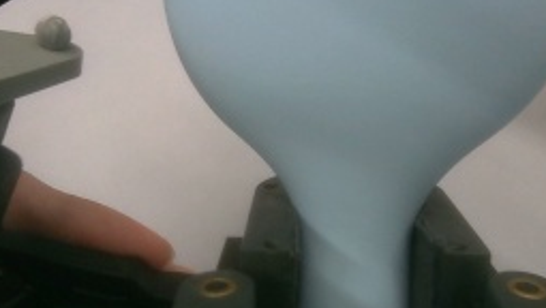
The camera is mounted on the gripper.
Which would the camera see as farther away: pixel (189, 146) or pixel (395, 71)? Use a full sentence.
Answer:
Of pixel (189, 146) and pixel (395, 71), the one sitting further away is pixel (189, 146).
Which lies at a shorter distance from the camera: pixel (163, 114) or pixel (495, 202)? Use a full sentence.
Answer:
Of pixel (163, 114) and pixel (495, 202), the camera is closer to pixel (495, 202).
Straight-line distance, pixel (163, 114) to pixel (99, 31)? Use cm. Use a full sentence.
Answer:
As the crow flies, pixel (163, 114) to pixel (99, 31) is 10.6 centimeters.
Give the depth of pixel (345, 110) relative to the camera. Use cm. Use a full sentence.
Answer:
Pixel (345, 110) is at a depth of 7.6 centimeters.
